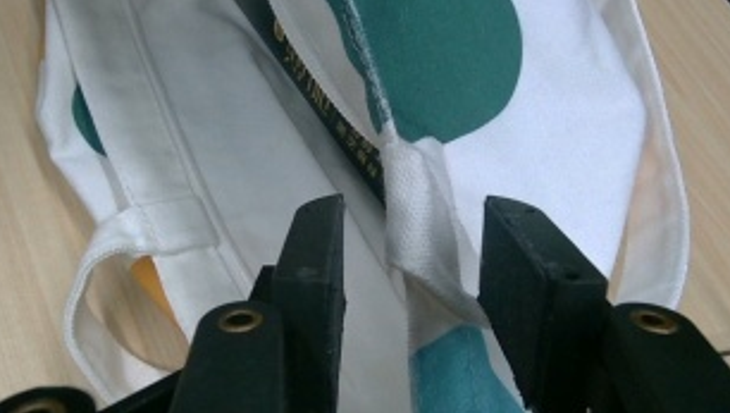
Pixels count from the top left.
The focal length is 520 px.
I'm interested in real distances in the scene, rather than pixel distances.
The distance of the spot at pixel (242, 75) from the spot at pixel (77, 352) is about 13.2cm.
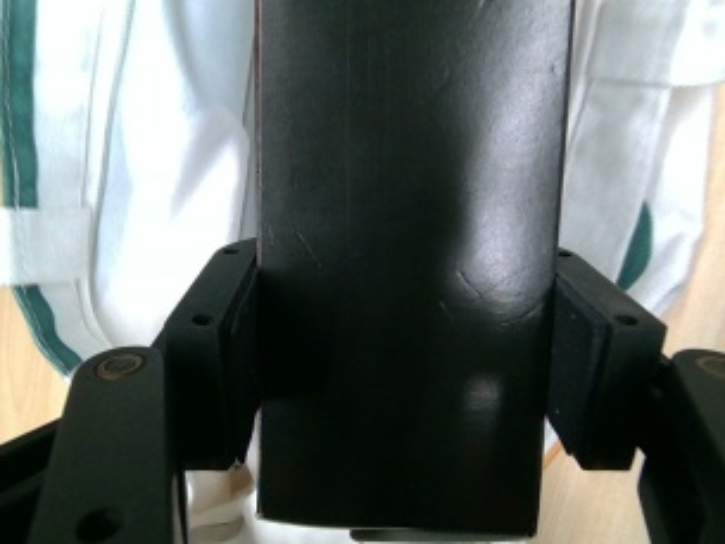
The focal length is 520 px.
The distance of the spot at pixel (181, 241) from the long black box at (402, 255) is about 13.4cm.
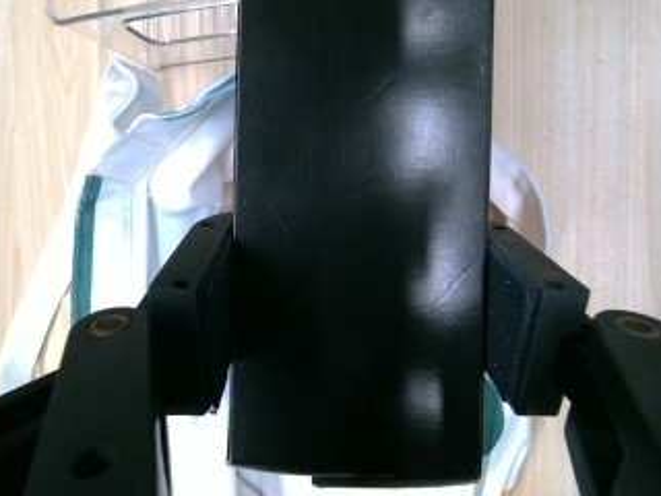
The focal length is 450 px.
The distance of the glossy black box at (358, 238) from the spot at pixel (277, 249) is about 1.7cm.
